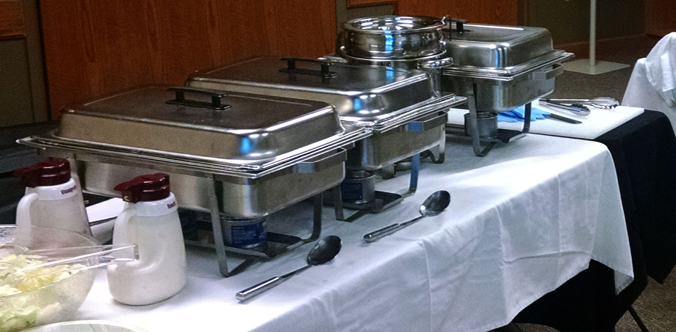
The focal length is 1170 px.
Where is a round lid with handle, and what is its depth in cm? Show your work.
Pixel: (394, 24)
Edge pixels: (343, 26), (443, 23)
Apparent size = √((443 - 343)² + (26 - 23)²) = 100 px
Real size ≈ 24.2 cm
Depth = focal length × real size / apparent size = 1170 × 24.2 / 100 = 283.1 cm
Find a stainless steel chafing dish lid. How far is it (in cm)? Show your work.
Pixel: (205, 126)
Edge pixels: (61, 121), (367, 135)
Apparent size = √((367 - 61)² + (135 - 121)²) = 306 px
Real size ≈ 56.1 cm
Depth = focal length × real size / apparent size = 1170 × 56.1 / 306 = 214.5 cm
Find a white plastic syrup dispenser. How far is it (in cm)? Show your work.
Pixel: (150, 242)
Edge pixels: (146, 303), (150, 174)
Apparent size = √((150 - 146)² + (303 - 174)²) = 129 px
Real size ≈ 21.4 cm
Depth = focal length × real size / apparent size = 1170 × 21.4 / 129 = 194.1 cm
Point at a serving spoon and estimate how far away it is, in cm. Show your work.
Pixel: (313, 259)
Edge pixels: (237, 299), (341, 241)
Apparent size = √((341 - 237)² + (299 - 241)²) = 119 px
Real size ≈ 22.0 cm
Depth = focal length × real size / apparent size = 1170 × 22.0 / 119 = 216.3 cm
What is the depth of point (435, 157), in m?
2.84
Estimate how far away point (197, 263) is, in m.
2.18
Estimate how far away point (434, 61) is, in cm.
268.5
